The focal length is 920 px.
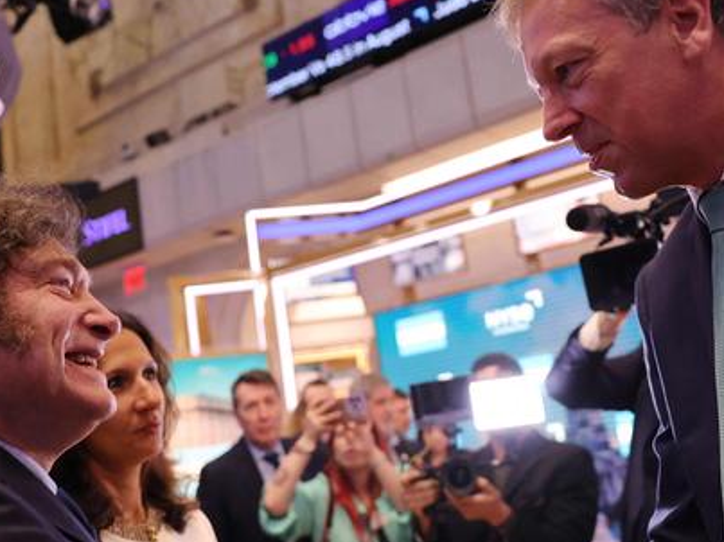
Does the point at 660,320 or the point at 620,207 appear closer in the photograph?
the point at 660,320

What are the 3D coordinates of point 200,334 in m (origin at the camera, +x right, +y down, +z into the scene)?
(-0.86, 0.34, 4.91)

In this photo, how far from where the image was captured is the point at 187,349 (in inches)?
190

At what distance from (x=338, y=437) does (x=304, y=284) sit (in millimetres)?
4379

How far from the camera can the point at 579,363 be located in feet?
9.08

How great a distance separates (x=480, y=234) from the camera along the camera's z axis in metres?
5.74

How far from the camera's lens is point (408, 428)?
4.34m

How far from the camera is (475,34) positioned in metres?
6.51

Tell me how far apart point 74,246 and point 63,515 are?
1.61 ft

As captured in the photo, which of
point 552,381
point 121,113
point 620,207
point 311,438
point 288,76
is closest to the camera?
point 552,381

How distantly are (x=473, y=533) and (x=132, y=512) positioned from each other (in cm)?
171

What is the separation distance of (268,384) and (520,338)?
5.21 feet

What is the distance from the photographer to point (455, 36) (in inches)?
261

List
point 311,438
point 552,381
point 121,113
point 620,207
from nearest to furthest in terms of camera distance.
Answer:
1. point 552,381
2. point 311,438
3. point 620,207
4. point 121,113

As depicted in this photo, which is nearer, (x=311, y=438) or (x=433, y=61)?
(x=311, y=438)

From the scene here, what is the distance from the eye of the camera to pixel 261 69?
8.63 meters

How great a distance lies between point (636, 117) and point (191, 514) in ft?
5.00

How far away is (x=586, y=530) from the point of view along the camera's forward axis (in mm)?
3292

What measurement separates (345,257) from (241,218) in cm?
395

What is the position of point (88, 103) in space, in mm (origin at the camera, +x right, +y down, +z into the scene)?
(-2996, -1840, 10186)

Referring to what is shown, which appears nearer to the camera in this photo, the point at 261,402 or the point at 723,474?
the point at 723,474

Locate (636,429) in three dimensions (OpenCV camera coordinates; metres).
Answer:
(0.78, 0.45, 2.59)

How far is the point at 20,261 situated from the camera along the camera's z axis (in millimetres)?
1363
